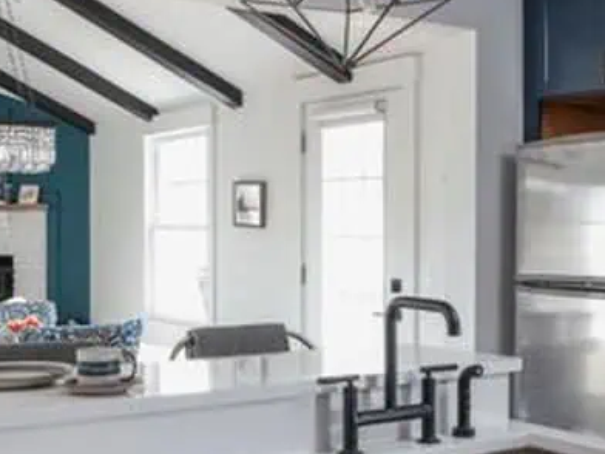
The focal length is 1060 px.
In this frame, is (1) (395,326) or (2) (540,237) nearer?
(1) (395,326)

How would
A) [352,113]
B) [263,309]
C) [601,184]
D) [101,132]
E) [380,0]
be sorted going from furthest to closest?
1. [101,132]
2. [263,309]
3. [352,113]
4. [601,184]
5. [380,0]

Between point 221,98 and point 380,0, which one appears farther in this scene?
point 221,98

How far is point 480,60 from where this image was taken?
398 cm

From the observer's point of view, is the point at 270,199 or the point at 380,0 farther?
the point at 270,199

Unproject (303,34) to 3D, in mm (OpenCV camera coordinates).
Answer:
(7, -972, 5459)

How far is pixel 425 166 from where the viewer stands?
5.09 m

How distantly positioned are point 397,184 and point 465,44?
4.51ft

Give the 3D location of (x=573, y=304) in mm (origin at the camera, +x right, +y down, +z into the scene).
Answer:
(924, 266, 3572)

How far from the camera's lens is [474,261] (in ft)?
13.0

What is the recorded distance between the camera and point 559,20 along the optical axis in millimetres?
3948

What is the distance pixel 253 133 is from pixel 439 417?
14.6 ft

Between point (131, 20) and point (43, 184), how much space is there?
3381 millimetres

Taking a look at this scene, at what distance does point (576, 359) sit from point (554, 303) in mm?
210

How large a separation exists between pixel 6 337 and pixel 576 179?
7.39 feet

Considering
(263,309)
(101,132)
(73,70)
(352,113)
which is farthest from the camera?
(101,132)

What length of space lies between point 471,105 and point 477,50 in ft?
0.68

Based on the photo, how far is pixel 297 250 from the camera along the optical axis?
628cm

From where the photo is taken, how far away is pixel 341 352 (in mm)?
2805

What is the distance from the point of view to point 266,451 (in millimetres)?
2211

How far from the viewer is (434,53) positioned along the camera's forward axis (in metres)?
4.92

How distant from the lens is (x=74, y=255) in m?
9.60

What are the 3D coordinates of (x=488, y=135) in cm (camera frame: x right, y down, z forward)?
(70, -35, 399)
